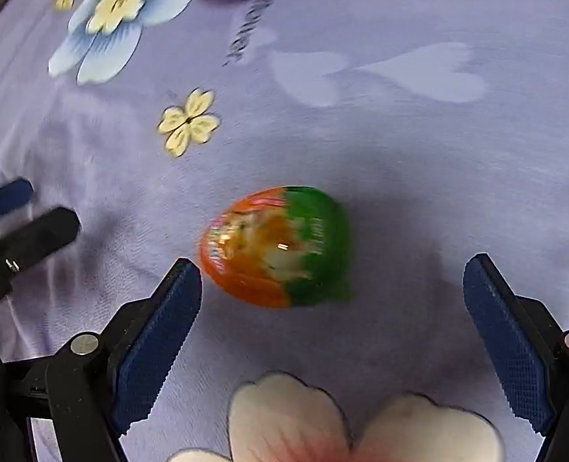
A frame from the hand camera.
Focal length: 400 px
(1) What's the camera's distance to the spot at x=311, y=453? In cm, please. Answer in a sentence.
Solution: Along the camera's viewing axis, the spot at x=311, y=453 is 15.1 centimetres out.
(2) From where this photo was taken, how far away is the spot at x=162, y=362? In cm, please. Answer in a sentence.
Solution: From the lens, the spot at x=162, y=362 is about 9.6 centimetres away.
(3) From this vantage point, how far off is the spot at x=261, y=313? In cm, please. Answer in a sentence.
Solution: From the lens, the spot at x=261, y=313 is about 17.3 centimetres away.
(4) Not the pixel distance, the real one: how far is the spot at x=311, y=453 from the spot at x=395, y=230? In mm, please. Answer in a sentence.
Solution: Measured point to point, the spot at x=311, y=453 and the spot at x=395, y=230 are 102 millimetres apart.
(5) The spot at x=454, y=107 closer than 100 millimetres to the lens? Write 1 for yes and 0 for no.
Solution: 0
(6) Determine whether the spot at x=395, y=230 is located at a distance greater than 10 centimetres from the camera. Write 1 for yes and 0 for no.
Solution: 1
